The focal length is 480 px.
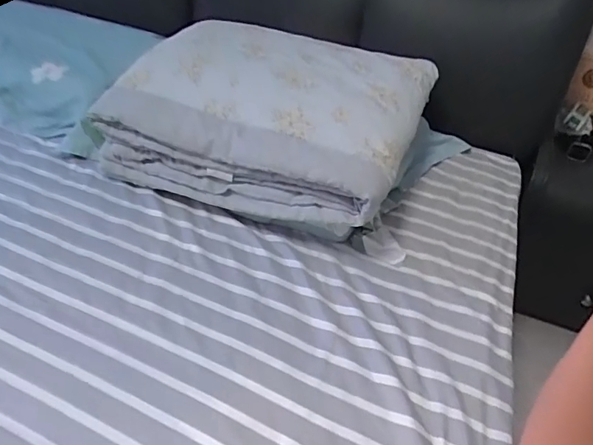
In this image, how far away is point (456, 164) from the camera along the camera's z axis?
3.308ft

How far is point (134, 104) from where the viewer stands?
0.810m

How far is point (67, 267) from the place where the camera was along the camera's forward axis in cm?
76.1

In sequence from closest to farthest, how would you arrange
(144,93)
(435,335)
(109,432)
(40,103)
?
(109,432) → (435,335) → (144,93) → (40,103)

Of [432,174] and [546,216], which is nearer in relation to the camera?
[432,174]

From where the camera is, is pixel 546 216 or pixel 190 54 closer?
pixel 190 54

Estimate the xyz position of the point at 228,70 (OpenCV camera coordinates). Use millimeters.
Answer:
(-126, -284, 887)

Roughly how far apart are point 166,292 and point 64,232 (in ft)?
0.780

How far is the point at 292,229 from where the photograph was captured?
84.7 centimetres

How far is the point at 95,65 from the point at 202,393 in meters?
0.837

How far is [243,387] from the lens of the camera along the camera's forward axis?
62.1 centimetres

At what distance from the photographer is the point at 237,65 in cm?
90.0

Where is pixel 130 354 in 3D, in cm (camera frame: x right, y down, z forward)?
(-22.9, 18.1, 65.6)

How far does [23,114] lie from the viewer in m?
1.060

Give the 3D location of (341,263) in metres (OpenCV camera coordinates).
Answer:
(0.075, 0.068, 0.792)

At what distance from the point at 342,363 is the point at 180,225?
0.379 metres

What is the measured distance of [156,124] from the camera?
0.803 m

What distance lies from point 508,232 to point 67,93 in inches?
37.38

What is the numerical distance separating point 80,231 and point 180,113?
270mm

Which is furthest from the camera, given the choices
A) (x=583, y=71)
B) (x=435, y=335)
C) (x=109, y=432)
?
(x=583, y=71)

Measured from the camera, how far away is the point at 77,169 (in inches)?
37.46

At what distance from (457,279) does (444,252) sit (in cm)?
6.2

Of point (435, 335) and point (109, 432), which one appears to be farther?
point (435, 335)
